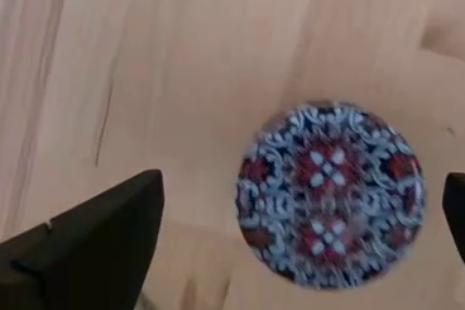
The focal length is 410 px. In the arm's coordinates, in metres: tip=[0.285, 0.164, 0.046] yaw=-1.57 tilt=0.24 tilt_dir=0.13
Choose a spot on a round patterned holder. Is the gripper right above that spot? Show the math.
Round patterned holder: pixel (331, 192)
Going straight down, the gripper lands at: (306, 176)
Gap right in the picture ~ 0.008 m
Gap up in the picture ~ -0.005 m
Picture right, in the arm's axes = (cos(yaw), sin(yaw)) = (cos(-1.57), sin(-1.57)) = (0.001, -1.000)
Picture up, in the arm's axes = (-sin(yaw), cos(yaw)) = (1.000, 0.001)
Move = gap right * picture right + gap up * picture up = 0.008 * (0.001, -1.000) + (-0.005) * (1.000, 0.001) = (-0.005, -0.008) m
Goal = tip + move = (0.285, 0.164) + (-0.005, -0.008) = (0.280, 0.156) m
Length of the move = sqrt((-0.005)**2 + (-0.008)**2) = 0.009 m
Lined up (within 0.02 m)? 0.009 < 0.02, so yes
